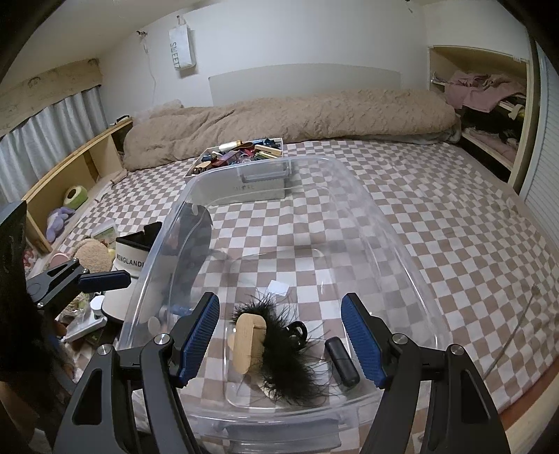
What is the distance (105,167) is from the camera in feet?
3.17

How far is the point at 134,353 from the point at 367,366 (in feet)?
0.31

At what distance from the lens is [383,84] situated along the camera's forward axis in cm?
94.2

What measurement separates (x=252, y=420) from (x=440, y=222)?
59.9 centimetres

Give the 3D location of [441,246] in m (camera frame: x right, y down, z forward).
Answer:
(0.381, 0.015, 0.413)

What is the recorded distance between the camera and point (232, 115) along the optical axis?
3.176 feet

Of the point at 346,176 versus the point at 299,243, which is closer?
the point at 346,176

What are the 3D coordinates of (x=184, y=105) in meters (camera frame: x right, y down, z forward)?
(-0.603, -0.848, 1.062)

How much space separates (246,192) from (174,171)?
72.7cm

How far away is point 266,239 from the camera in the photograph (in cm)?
51.6

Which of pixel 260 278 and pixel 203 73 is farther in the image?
pixel 203 73

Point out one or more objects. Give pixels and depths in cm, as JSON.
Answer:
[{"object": "small black case", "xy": [341, 361], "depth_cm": 24.4}, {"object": "checkered bed", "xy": [454, 223], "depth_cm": 45.5}]

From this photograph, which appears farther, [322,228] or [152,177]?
[152,177]

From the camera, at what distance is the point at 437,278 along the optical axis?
1.173 feet

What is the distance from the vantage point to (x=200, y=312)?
0.310 ft

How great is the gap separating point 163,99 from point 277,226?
123.4 cm

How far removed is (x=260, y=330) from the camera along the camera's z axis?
278mm

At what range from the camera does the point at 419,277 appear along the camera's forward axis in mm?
155
